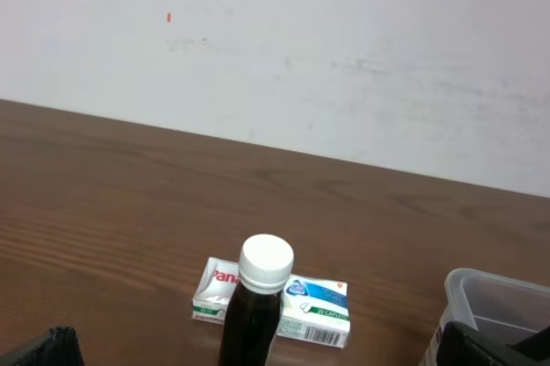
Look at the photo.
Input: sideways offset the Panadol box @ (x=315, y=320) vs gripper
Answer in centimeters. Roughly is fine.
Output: right 5 cm
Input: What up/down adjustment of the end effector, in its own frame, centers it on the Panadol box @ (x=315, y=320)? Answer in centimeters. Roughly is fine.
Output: down 12 cm
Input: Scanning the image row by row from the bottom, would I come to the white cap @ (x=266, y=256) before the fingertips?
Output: no
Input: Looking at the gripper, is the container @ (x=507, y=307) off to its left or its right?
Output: right
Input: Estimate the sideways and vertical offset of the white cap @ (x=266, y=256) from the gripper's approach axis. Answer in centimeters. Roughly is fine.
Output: right 1 cm, then down 4 cm
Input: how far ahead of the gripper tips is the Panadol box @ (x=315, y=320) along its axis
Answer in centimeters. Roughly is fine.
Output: 15 cm
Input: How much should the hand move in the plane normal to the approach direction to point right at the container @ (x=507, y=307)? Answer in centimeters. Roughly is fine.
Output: right 17 cm, then down 9 cm
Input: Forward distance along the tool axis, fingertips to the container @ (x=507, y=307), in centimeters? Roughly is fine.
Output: 12 cm
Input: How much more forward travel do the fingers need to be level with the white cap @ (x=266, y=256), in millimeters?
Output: 106 mm
